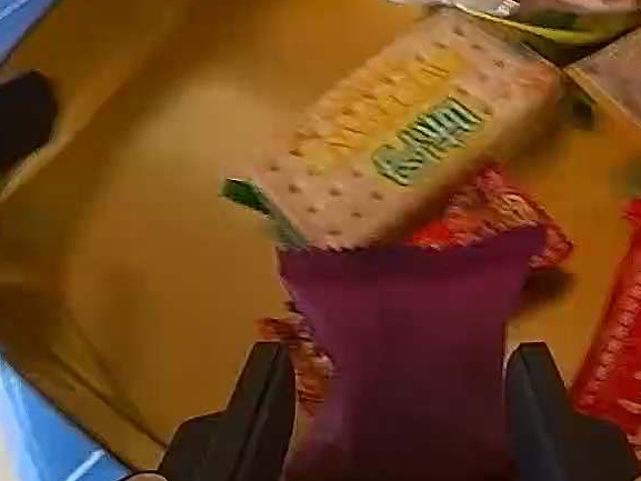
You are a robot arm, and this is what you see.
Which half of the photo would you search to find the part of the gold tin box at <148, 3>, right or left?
Left
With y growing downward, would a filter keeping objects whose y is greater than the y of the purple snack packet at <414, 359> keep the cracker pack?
No
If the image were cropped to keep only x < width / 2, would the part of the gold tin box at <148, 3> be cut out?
No
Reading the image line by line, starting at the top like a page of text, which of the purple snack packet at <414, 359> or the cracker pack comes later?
The purple snack packet
